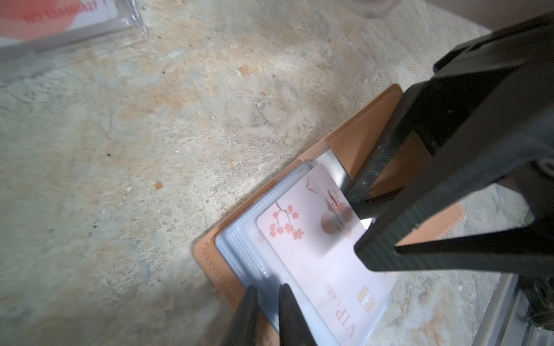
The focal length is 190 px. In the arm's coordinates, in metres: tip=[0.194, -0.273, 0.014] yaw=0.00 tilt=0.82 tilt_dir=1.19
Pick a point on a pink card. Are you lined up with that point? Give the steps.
Pink card: at (310, 226)
Going straight down, the gripper lands at: (268, 291)
Error right in the image ≈ 0.025 m
Error up in the image ≈ 0.029 m
Image right, in the arm's axes = (cos(yaw), sin(yaw)) = (cos(0.00), sin(0.00)) = (1.000, 0.000)
Image up, in the arm's axes = (-sin(yaw), cos(yaw)) = (0.000, 1.000)
Move = error right * image right + error up * image up = 0.025 * (1.000, 0.000) + 0.029 * (0.000, 1.000) = (0.025, 0.029) m
Goal = tip + move = (0.194, -0.273) + (0.025, 0.029) = (0.219, -0.244) m
Length of the move = sqrt(0.025^2 + 0.029^2) = 0.038 m
Lined up (within 0.02 m)? 0.038 >= 0.02, so no
